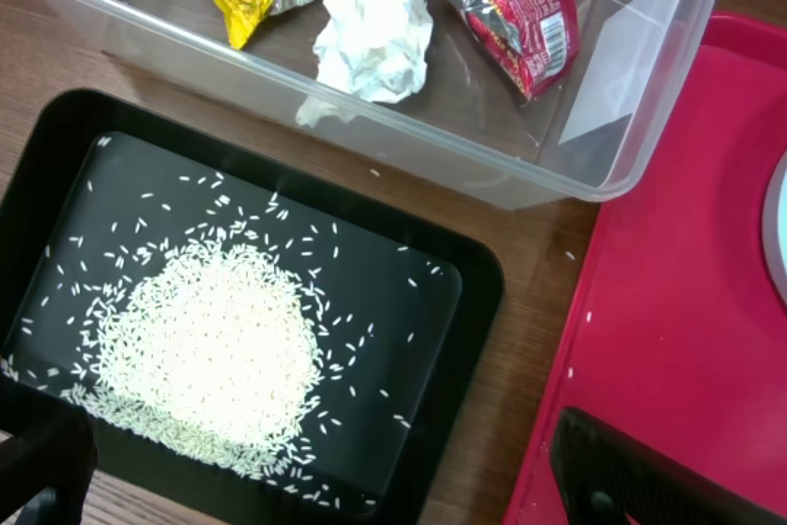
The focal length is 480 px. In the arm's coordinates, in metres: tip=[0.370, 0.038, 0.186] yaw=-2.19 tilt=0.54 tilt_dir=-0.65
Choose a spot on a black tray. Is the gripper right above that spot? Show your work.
Black tray: pixel (376, 457)
Spot straight below the gripper: (320, 346)
Gap right in the picture ≈ 0.034 m
Gap up in the picture ≈ -0.065 m
Picture right, in the arm's axes = (cos(yaw), sin(yaw)) = (cos(-2.19), sin(-2.19)) = (-0.580, -0.814)
Picture up, in the arm's axes = (-sin(yaw), cos(yaw)) = (0.814, -0.580)
Move = gap right · picture right + gap up · picture up = 0.034 · (-0.580, -0.814) + (-0.065) · (0.814, -0.580) = (-0.073, 0.010) m
Goal = tip + move = (0.370, 0.038) + (-0.073, 0.010) = (0.297, 0.048) m
Length of the move = √((-0.073)² + 0.010²) = 0.074 m
Lined up (within 0.02 m)? 0.074 ≥ 0.02, so no
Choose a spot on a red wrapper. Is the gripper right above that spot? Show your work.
Red wrapper: pixel (525, 29)
Spot straight below the gripper: (320, 346)
Gap right in the picture ≈ 0.109 m
Gap up in the picture ≈ 0.173 m
Picture right, in the arm's axes = (cos(yaw), sin(yaw)) = (cos(-2.19), sin(-2.19)) = (-0.580, -0.814)
Picture up, in the arm's axes = (-sin(yaw), cos(yaw)) = (0.814, -0.580)
Move = gap right · picture right + gap up · picture up = 0.109 · (-0.580, -0.814) + 0.173 · (0.814, -0.580) = (0.078, -0.189) m
Goal = tip + move = (0.370, 0.038) + (0.078, -0.189) = (0.448, -0.151) m
Length of the move = √(0.078² + (-0.189)²) = 0.204 m
Lined up (within 0.02 m)? 0.204 ≥ 0.02, so no
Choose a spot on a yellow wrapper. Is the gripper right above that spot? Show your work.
Yellow wrapper: pixel (241, 24)
Spot straight below the gripper: (320, 346)
Gap right in the picture ≈ -0.050 m
Gap up in the picture ≈ 0.195 m
Picture right, in the arm's axes = (cos(yaw), sin(yaw)) = (cos(-2.19), sin(-2.19)) = (-0.580, -0.814)
Picture up, in the arm's axes = (-sin(yaw), cos(yaw)) = (0.814, -0.580)
Move = gap right · picture right + gap up · picture up = -0.050 · (-0.580, -0.814) + 0.195 · (0.814, -0.580) = (0.188, -0.072) m
Goal = tip + move = (0.370, 0.038) + (0.188, -0.072) = (0.558, -0.034) m
Length of the move = √(0.188² + (-0.072)²) = 0.201 m
Lined up (within 0.02 m)? 0.201 ≥ 0.02, so no
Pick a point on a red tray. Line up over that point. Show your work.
Red tray: pixel (674, 362)
Spot straight below the gripper: (320, 346)
Gap right in the picture ≈ 0.219 m
Gap up in the picture ≈ -0.010 m
Picture right, in the arm's axes = (cos(yaw), sin(yaw)) = (cos(-2.19), sin(-2.19)) = (-0.580, -0.814)
Picture up, in the arm's axes = (-sin(yaw), cos(yaw)) = (0.814, -0.580)
Move = gap right · picture right + gap up · picture up = 0.219 · (-0.580, -0.814) + (-0.010) · (0.814, -0.580) = (-0.135, -0.172) m
Goal = tip + move = (0.370, 0.038) + (-0.135, -0.172) = (0.235, -0.134) m
Length of the move = √((-0.135)² + (-0.172)²) = 0.219 m
Lined up before moving (within 0.02 m)? 0.219 ≥ 0.02, so no
